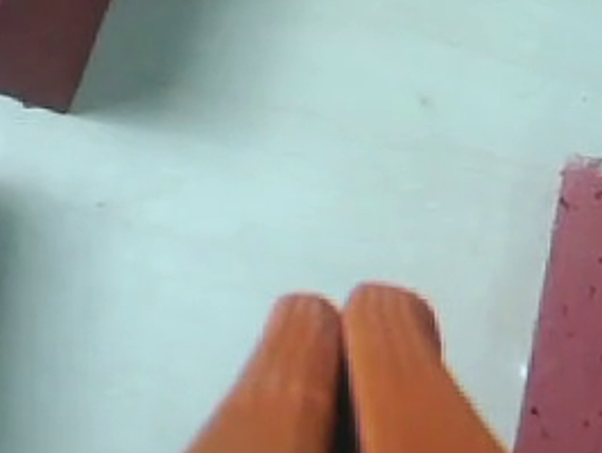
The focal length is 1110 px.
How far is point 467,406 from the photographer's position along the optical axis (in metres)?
0.094

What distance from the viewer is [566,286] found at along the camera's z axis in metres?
0.209

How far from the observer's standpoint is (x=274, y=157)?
0.902 feet

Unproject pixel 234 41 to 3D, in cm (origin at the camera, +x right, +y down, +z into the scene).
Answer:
(-1.7, -4.6, 27.9)

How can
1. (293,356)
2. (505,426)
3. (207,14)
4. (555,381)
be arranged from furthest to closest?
1. (207,14)
2. (505,426)
3. (555,381)
4. (293,356)

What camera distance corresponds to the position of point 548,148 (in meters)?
0.260

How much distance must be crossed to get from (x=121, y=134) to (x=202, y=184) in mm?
25

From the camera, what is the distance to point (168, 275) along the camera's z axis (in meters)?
0.279

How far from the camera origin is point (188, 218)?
279 millimetres

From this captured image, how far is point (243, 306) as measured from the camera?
27.5 centimetres

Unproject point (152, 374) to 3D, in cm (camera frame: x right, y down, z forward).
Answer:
(-3.6, 3.5, 27.9)

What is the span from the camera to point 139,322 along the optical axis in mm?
280

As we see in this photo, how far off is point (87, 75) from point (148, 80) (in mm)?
17

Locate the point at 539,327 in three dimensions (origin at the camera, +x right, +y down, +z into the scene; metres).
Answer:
(0.044, 0.019, 0.210)

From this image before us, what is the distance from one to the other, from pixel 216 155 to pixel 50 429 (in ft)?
0.252

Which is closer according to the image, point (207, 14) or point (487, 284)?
point (487, 284)

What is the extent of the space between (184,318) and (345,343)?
178mm

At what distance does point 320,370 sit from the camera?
98mm

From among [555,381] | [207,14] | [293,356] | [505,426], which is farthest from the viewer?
[207,14]

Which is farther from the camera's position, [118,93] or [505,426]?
[118,93]
